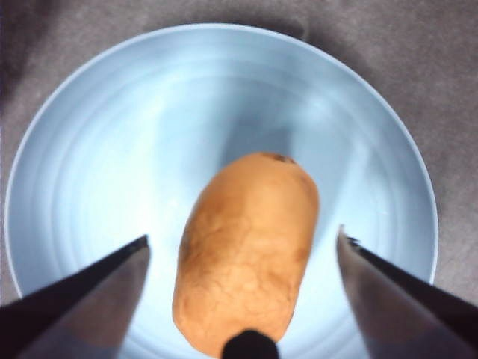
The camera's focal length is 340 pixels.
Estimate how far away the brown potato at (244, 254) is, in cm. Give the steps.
Real span ≈ 4.9 cm
Endpoints: (183, 237), (303, 271)
Apparent span = sqrt((303 - 183)^2 + (271 - 237)^2) = 125 px
Depth = focal length * real span / apparent span = 340 * 4.9 / 125 = 13.3 cm
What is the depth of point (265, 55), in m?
0.148
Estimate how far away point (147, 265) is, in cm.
12.6
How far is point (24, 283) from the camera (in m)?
0.167
